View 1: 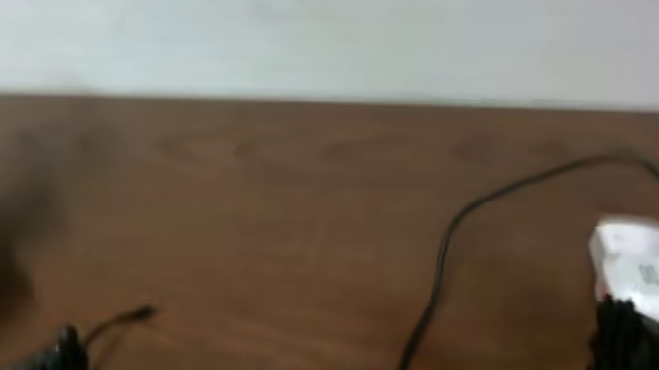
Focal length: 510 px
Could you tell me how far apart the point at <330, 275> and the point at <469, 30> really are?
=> Around 310 millimetres.
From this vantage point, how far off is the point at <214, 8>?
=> It's about 584 millimetres away.
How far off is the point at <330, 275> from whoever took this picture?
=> The depth is 426 millimetres.
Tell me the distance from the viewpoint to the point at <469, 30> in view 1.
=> Somewhere near 547 millimetres.
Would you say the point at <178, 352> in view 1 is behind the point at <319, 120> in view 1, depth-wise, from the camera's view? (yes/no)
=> no
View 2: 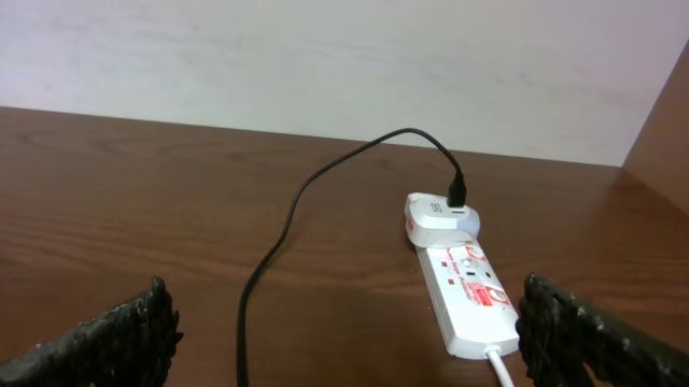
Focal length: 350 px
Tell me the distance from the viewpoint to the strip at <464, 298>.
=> Around 296 millimetres.
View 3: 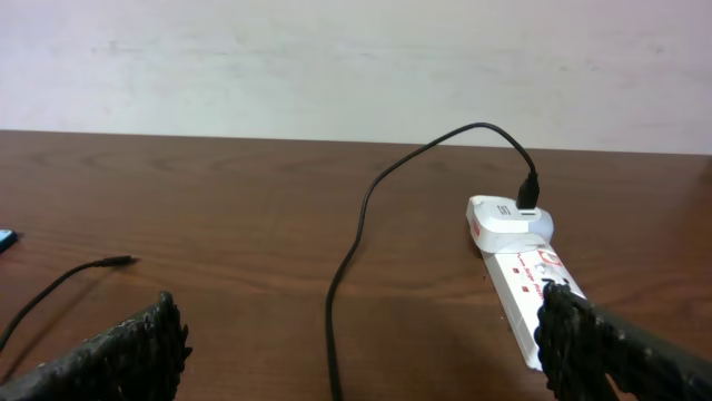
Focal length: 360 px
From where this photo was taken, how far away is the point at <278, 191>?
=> It's roughly 477 millimetres from the lens.
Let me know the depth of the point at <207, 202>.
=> Somewhere near 454 millimetres.
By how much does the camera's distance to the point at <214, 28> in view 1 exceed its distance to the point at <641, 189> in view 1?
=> Roughly 128 millimetres farther from the camera.
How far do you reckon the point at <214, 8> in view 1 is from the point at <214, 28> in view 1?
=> I'd say 25 millimetres.
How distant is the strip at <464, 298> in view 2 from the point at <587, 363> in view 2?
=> Best guess: 239 millimetres.
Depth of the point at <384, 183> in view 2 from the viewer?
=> 504 millimetres from the camera.
